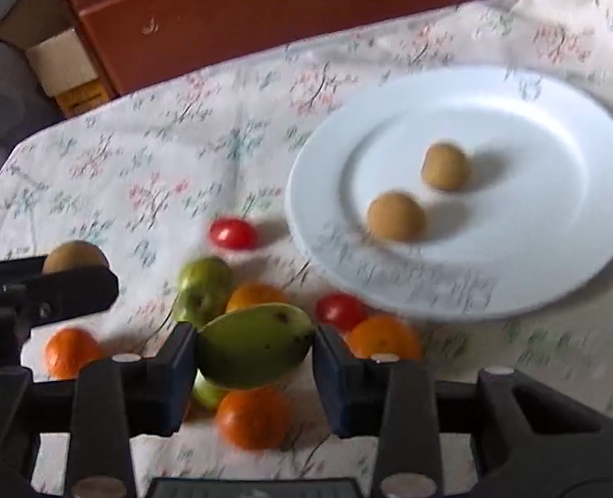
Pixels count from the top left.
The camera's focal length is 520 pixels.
Q: Measure the straight-line distance from the spot at pixel (532, 194) to the spot at pixel (369, 15). Use cm. Answer in a sentence.
A: As the crow flies, the spot at pixel (532, 194) to the spot at pixel (369, 15) is 23.7 cm.
Q: Is the spot at pixel (33, 27) more in the foreground than the spot at pixel (323, 458)? (Y/N)
A: N
Q: Please determine how far apart the spot at pixel (200, 221) and the spot at pixel (323, 458) are. Use cm. Answer in a sentence.
A: The direct distance between the spot at pixel (200, 221) and the spot at pixel (323, 458) works out to 18.0 cm.
Q: Could you estimate how far the spot at pixel (588, 56) is from the camera in cm? Answer in a sentence.
A: The distance between the lens and the spot at pixel (588, 56) is 34.3 cm.
Q: how far apart the spot at pixel (588, 56) and the spot at pixel (101, 333)
Use cm. Answer in a sentence.
A: The straight-line distance between the spot at pixel (588, 56) and the spot at pixel (101, 333) is 39.6 cm.
Q: Tell which is farther away: the spot at pixel (369, 15) or the spot at pixel (101, 333). Answer in a sentence.
A: Of the spot at pixel (369, 15) and the spot at pixel (101, 333), the camera is farther from the spot at pixel (369, 15).
Q: From the camera's point of view, which is nearer: the spot at pixel (532, 194) or the spot at pixel (200, 221)? Answer in a sentence.
A: In the comparison between the spot at pixel (532, 194) and the spot at pixel (200, 221), the closer to the camera is the spot at pixel (532, 194).
